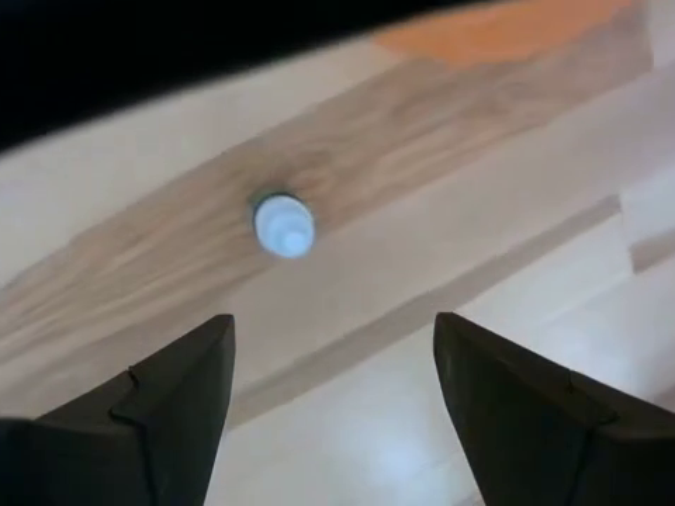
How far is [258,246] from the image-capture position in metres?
0.176

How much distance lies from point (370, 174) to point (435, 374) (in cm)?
10.0

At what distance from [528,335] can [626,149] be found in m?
0.091

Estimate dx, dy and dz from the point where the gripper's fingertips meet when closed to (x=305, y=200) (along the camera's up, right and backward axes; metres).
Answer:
(0.041, -0.013, -0.066)

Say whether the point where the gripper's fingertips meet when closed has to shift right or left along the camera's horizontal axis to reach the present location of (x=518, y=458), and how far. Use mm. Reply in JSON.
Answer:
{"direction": "right", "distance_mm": 29}

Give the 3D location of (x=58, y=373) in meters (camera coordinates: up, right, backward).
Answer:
(-0.048, -0.111, -0.170)

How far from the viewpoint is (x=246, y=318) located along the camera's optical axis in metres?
0.184

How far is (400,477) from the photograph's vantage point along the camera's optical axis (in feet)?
0.755

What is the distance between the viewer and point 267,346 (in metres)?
0.190

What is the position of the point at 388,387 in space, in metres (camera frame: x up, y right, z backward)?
(-0.062, 0.023, -0.212)

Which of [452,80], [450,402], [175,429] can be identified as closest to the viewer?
[175,429]

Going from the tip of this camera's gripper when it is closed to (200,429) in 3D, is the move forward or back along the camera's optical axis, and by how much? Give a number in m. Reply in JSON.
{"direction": "back", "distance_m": 0.032}

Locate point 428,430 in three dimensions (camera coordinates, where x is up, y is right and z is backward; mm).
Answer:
(-87, 44, -225)

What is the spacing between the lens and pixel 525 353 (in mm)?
85

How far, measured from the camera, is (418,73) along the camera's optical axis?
0.172m

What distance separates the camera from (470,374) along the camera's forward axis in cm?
8.9

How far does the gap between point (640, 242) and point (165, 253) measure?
212 millimetres

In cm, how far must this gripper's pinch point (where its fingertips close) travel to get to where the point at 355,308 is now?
8.6

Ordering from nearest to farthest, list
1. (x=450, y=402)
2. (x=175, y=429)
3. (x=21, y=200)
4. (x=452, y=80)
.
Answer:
(x=175, y=429) → (x=450, y=402) → (x=21, y=200) → (x=452, y=80)

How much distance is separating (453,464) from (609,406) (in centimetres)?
19.3

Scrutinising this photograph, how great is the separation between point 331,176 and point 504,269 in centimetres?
9.0

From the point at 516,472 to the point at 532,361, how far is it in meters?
0.018

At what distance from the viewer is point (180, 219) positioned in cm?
16.5

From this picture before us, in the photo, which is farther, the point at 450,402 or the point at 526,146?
the point at 526,146

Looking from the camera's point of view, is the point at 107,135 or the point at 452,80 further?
the point at 452,80

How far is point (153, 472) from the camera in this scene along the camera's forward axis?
0.195ft
